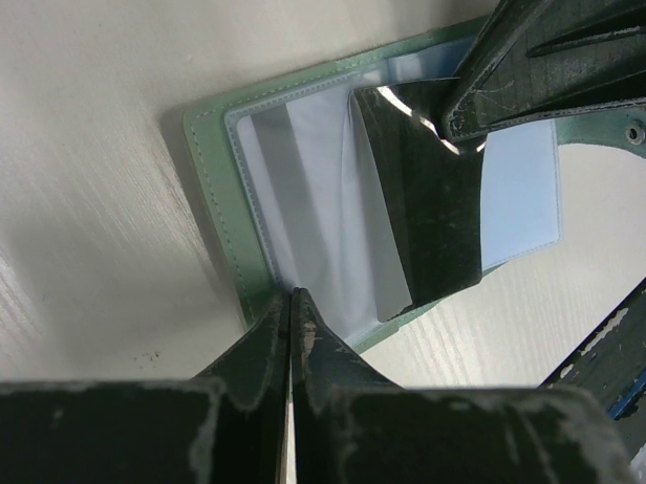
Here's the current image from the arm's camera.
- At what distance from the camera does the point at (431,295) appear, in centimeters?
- about 18.2 centimeters
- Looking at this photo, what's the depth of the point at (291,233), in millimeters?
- about 147 millimeters
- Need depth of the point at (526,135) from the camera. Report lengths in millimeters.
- about 192 millimeters
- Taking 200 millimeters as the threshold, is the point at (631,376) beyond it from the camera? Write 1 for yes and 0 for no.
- 1
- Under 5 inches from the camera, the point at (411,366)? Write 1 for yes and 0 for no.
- 0
